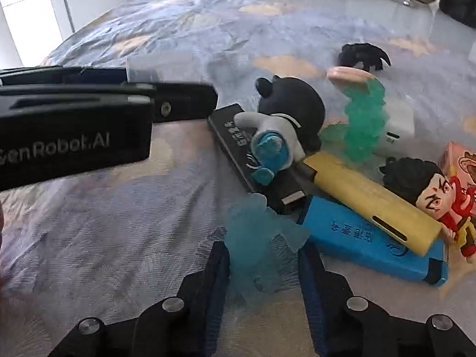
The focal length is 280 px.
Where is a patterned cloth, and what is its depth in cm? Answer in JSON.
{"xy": [102, 245], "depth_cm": 12.5}
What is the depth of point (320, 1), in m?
0.35
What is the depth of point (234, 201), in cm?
14.4
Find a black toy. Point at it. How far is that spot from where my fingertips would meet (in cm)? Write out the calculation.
Where the fingertips would meet: at (261, 253), depth ≈ 12.9 cm
Black toy: at (291, 99), depth ≈ 14.5 cm
Forward = object depth − fingertip depth = 14.5 − 12.9 = 1.6 cm
Right of the fingertips ≈ 1.6 cm
Down from the fingertips ≈ -7.6 cm
Straight-line distance = √(forward² + right² + down²) = √(1.6² + 1.6² + (-7.6)²) = 7.9 cm
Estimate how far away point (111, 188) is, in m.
0.14
